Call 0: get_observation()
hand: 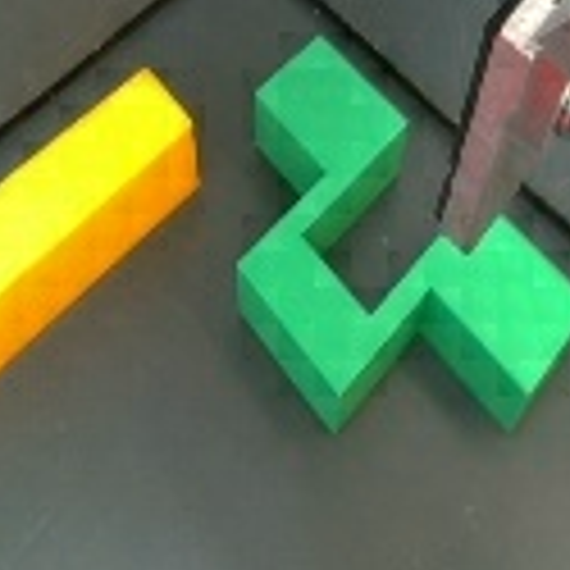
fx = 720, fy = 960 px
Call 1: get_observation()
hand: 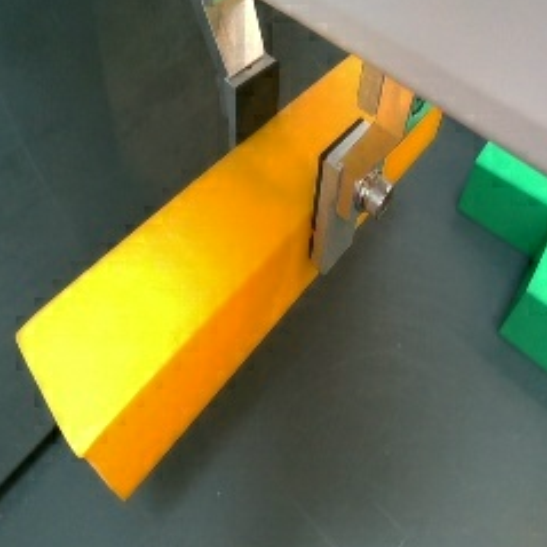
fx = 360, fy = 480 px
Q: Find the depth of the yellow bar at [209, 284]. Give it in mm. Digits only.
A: 119
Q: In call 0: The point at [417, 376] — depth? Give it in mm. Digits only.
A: 318
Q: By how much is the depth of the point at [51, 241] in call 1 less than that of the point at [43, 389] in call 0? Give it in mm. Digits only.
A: 145
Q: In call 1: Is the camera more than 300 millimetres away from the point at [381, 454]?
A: no
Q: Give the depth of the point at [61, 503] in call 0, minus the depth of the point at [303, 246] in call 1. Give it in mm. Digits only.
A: 146
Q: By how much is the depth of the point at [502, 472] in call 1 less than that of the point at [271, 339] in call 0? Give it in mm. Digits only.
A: 150
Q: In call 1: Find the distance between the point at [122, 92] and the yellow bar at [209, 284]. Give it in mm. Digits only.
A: 114
